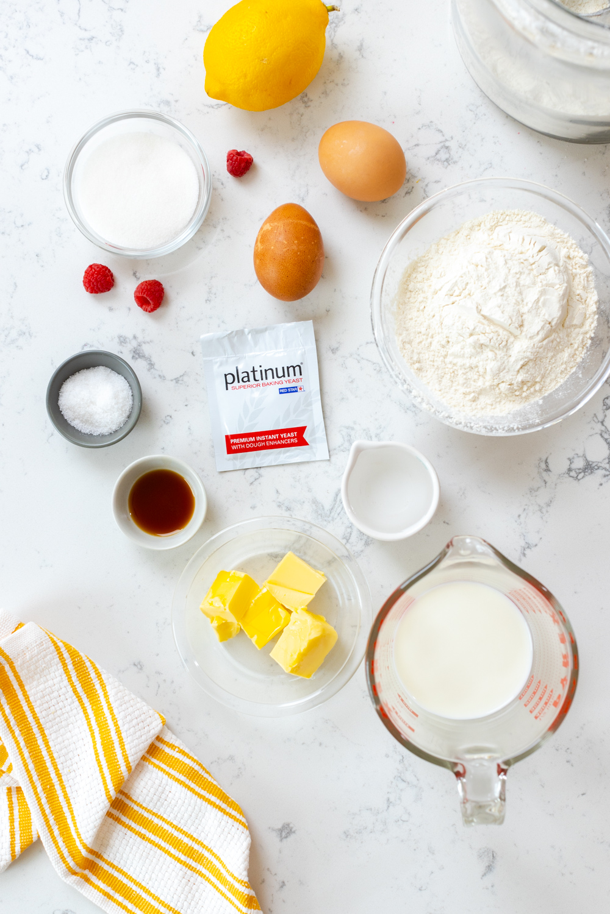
<question>Determine the physical width of the brown egg at 289,253. Answer in m. Round it. Leave out the unit.</question>
<answer>0.04</answer>
<question>For my lab report, what is the width of the glass plate with butter (m)? Round it. Leave out the unit.</question>
<answer>0.12</answer>
<question>What's the span of the brown egg at 289,253 along its longest direction (m)? Round it. Leave out the unit.</question>
<answer>0.05</answer>
<question>Tell me the width of the yeast packet in the real world. Answer in m. Round it. Leave out the unit.</question>
<answer>0.07</answer>
